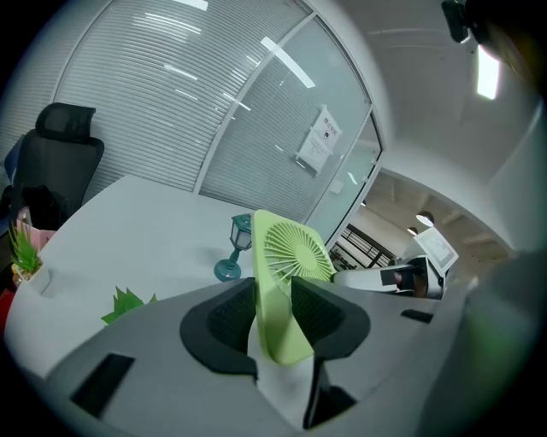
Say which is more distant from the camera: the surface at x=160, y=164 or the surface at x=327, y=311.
The surface at x=160, y=164
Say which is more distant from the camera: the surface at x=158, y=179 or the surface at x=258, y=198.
The surface at x=258, y=198
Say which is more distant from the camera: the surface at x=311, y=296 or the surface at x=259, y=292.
The surface at x=259, y=292
